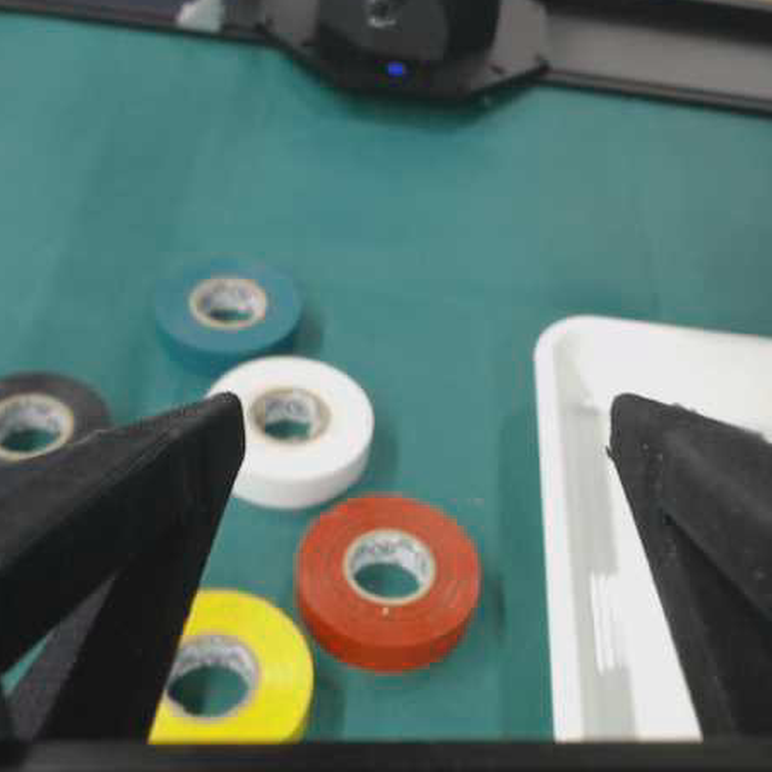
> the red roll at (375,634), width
around 7.0 cm
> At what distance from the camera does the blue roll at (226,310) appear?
around 54.0 cm
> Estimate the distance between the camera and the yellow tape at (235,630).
around 40.2 cm
